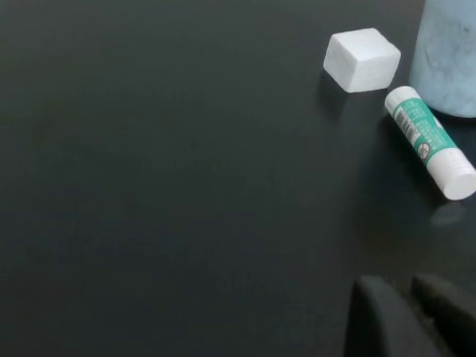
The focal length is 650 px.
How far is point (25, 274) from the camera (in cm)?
30.6
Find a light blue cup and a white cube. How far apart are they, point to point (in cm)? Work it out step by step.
Light blue cup: at (454, 65), depth ≈ 41.1 cm
White cube: at (360, 60), depth ≈ 43.0 cm
Difference in the image plane ≈ 5.2 cm
Depth difference = 43.0 − 41.1 = 1.9 cm
Straight-line distance = √(difference in the image plane² + depth difference²) = √(5.2² + 1.9²) = 5.5 cm
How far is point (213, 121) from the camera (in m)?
0.41
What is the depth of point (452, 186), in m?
0.36
